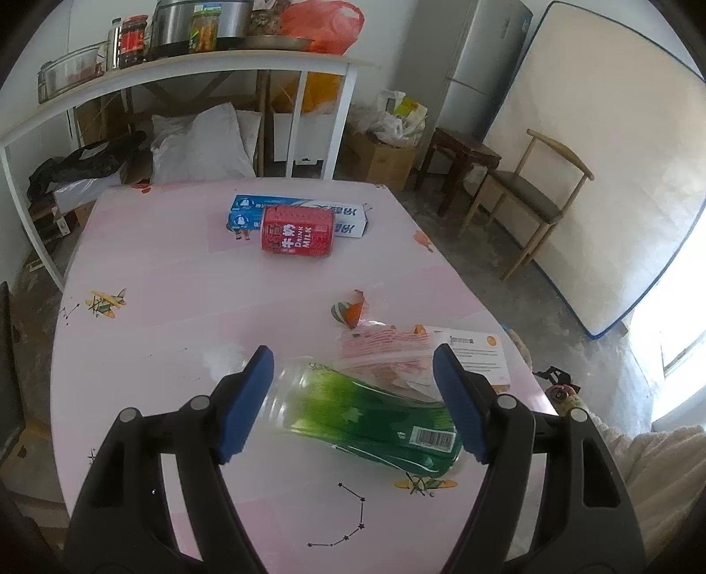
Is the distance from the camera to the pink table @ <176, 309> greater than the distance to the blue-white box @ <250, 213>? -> No
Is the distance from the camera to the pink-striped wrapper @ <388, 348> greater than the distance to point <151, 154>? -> No
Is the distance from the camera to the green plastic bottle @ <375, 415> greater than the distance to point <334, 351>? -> No
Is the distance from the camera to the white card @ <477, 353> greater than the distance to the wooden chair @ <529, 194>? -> No
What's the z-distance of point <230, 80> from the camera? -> 122.1 centimetres
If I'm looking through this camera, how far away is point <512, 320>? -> 106.0 centimetres
